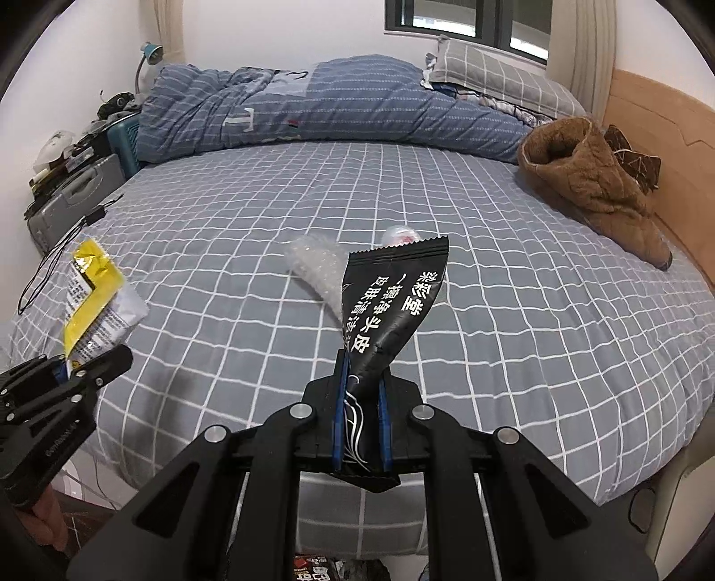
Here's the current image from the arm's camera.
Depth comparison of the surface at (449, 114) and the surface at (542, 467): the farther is the surface at (449, 114).
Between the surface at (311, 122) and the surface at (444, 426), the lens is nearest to the surface at (444, 426).
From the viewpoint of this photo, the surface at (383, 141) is 81 centimetres away.
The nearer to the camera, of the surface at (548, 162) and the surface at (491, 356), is the surface at (491, 356).
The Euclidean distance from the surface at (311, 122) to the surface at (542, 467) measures 92 centimetres.
